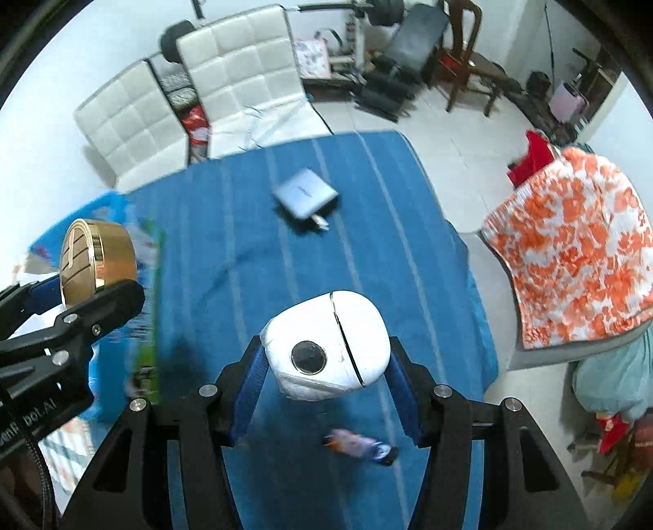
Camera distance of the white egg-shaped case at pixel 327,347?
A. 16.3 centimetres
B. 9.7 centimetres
B.

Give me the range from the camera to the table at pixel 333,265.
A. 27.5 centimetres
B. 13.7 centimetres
A.

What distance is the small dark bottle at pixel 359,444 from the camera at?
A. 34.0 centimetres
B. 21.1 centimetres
B.

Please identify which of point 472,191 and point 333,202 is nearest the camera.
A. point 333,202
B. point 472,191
A.

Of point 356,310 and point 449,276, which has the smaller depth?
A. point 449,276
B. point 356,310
B.

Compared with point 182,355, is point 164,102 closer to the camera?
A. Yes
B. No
B.

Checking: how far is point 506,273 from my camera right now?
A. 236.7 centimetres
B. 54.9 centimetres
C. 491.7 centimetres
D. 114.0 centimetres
B.

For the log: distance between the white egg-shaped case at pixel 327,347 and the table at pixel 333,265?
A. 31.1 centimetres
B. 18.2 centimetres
B.

